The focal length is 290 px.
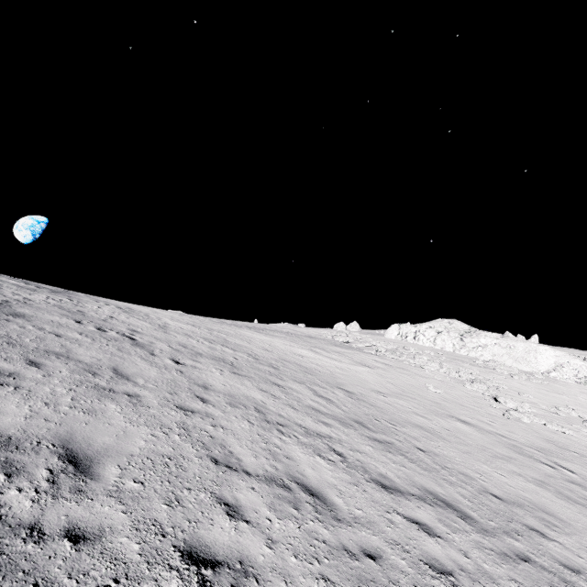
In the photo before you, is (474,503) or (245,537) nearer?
(245,537)

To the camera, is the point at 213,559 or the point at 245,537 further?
the point at 245,537

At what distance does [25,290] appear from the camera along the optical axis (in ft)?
56.3

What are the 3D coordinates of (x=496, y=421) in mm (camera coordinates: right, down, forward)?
(11962, 7534, 17281)

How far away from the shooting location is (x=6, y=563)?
107 inches

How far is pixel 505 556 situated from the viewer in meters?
6.01

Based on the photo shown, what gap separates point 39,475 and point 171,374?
231 inches

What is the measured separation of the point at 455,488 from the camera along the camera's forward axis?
8.36 meters

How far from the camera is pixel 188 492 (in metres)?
4.52

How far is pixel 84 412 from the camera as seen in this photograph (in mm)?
5641

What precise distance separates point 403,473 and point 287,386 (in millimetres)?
5921

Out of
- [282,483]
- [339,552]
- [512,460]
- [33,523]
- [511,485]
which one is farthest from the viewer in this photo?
[512,460]

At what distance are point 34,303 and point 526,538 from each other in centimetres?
1962

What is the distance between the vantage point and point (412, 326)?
42594 mm

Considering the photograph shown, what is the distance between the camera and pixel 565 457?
1455 cm

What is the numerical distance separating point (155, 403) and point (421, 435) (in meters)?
10.4

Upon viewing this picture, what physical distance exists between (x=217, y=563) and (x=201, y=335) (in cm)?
1696

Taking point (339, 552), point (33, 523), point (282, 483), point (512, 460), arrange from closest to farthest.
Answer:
point (33, 523)
point (339, 552)
point (282, 483)
point (512, 460)

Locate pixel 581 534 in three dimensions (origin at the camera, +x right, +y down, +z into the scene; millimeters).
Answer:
(8031, 6703, 8172)

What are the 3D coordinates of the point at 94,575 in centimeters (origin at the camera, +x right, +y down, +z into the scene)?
(-196, 277, 288)

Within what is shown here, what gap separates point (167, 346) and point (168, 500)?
10.0 metres

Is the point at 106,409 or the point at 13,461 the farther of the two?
the point at 106,409

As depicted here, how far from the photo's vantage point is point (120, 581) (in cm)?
291
